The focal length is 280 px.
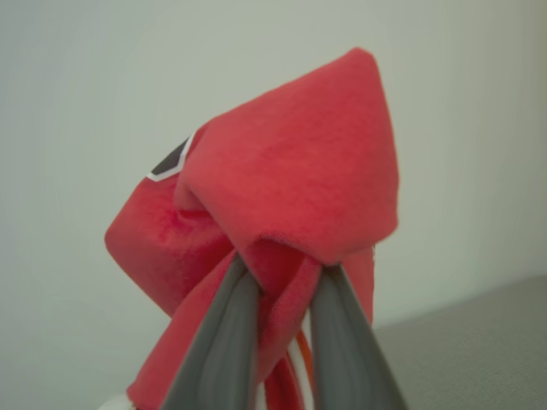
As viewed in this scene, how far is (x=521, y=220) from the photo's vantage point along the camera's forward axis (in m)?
0.688

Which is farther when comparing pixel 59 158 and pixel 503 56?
pixel 503 56

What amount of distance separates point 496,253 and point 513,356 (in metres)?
0.335

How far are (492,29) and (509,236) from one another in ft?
1.583

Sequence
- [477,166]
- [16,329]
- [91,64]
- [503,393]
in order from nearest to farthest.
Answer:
1. [503,393]
2. [91,64]
3. [16,329]
4. [477,166]

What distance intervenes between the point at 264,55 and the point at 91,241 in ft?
1.509

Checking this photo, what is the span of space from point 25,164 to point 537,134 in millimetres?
1027

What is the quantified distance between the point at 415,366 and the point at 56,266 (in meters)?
0.651

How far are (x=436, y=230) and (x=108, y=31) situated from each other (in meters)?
0.753

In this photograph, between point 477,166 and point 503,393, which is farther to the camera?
point 477,166

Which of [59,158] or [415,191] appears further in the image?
[415,191]

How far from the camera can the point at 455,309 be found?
59.5cm

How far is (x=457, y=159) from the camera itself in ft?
2.002

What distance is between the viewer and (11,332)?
0.523m

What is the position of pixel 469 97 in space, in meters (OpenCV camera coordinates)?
(0.413, -0.227, 0.579)

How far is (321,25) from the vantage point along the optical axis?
0.494 meters

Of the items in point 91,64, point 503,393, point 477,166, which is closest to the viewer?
point 503,393

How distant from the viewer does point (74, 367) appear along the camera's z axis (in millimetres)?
565

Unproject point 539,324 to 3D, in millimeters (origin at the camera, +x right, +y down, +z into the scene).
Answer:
(498, 224, 504)

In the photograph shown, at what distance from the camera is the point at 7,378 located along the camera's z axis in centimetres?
54.1

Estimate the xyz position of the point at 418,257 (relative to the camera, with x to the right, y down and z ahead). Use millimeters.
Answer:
(340, 123, 656)

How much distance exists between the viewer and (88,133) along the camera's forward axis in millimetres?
467

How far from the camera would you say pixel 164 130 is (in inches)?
19.30
